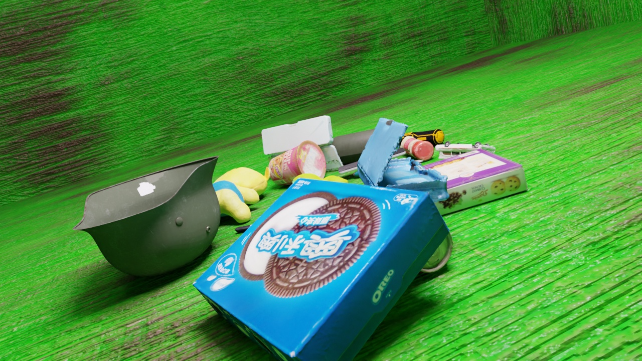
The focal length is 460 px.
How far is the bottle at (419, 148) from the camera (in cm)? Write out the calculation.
Edge pixels: (400, 143), (433, 153)
Actual size parallel to the image plane ≈ 7.4 cm
Size in the image = sqrt((433 - 400)^2 + (153 - 143)^2) = 34 px
Distance from the camera = focal length * actual size / size in the image = 460 * 7.4 / 34 = 100.1 cm
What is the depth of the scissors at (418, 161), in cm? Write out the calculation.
Edge pixels: (356, 169), (421, 162)
Actual size parallel to the image plane ≈ 13.7 cm
Size in the image = sqrt((421 - 356)^2 + (169 - 162)^2) = 65 px
Distance from the camera = focal length * actual size / size in the image = 460 * 13.7 / 65 = 97.0 cm
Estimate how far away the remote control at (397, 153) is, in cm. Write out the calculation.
Edge pixels: (338, 172), (405, 151)
Actual size parallel to the image plane ≈ 14.9 cm
Size in the image = sqrt((405 - 338)^2 + (172 - 151)^2) = 70 px
Distance from the camera = focal length * actual size / size in the image = 460 * 14.9 / 70 = 97.9 cm
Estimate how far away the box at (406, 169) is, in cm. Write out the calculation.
Edge pixels: (358, 160), (446, 183)
Actual size parallel to the image plane ≈ 12.7 cm
Size in the image = sqrt((446 - 358)^2 + (183 - 160)^2) = 91 px
Distance from the camera = focal length * actual size / size in the image = 460 * 12.7 / 91 = 64.2 cm
